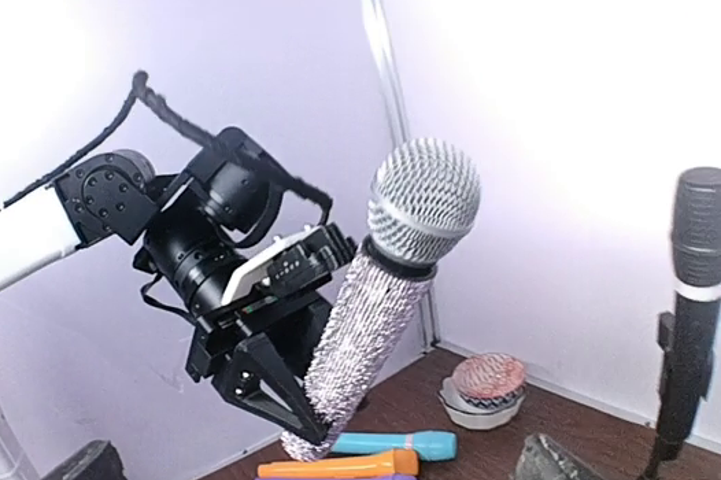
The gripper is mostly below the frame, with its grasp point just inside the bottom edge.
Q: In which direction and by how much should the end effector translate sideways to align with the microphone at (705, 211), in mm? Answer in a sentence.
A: Seen from the wrist camera, the microphone at (705, 211) is offset from the fingertips by 209 mm right.
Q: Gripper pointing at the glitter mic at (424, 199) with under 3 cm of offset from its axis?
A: No
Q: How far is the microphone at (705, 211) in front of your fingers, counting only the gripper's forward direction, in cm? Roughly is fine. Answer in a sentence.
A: Along where the gripper points, the separation between its tips and the microphone at (705, 211) is 11 cm.
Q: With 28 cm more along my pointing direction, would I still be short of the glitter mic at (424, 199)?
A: No
